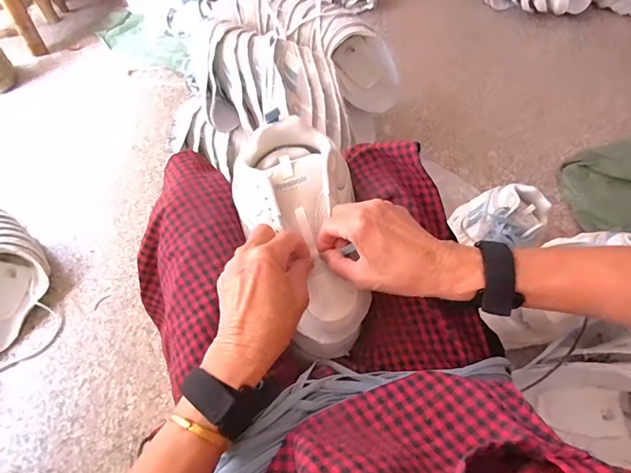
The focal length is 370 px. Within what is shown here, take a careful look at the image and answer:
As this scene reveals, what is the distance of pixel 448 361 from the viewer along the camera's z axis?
14.88 inches

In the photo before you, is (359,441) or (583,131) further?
(583,131)

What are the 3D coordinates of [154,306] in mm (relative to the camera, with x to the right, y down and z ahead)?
(-198, 86, 452)

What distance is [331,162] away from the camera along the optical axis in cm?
38.6

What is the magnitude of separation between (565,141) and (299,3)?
81.2 cm

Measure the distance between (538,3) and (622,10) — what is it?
0.393 metres

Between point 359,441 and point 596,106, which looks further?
point 596,106

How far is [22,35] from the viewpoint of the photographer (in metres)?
1.337

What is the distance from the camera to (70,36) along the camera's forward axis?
146.8 centimetres

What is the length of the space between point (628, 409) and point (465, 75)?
1.040 metres

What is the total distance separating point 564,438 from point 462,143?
76.3cm

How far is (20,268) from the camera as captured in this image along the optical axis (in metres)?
0.830

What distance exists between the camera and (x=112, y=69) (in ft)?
4.387

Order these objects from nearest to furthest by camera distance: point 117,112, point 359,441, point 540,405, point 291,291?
point 359,441 < point 291,291 < point 540,405 < point 117,112

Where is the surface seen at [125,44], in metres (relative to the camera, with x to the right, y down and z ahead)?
(-0.727, -0.735, 1.403)

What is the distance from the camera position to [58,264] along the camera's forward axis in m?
0.902

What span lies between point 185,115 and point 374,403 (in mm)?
804

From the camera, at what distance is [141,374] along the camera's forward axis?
74.6cm

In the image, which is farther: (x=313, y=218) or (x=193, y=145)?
(x=193, y=145)

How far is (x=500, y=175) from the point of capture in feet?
3.314

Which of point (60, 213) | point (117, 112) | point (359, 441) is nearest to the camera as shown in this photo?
point (359, 441)

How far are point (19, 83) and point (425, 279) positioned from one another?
1644 millimetres

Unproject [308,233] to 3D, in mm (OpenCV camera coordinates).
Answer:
(-8, -3, 391)
